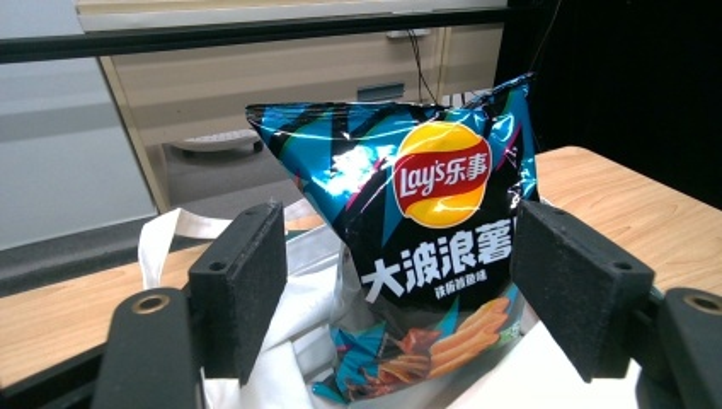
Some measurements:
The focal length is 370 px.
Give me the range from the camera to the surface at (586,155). Roughly 587 mm
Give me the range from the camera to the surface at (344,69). Roughly 1342 mm
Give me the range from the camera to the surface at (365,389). Roughly 231 mm
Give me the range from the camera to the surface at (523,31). Roughly 1294 mm
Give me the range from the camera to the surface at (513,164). Roughly 210 mm
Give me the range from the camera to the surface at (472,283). Roughly 208 mm
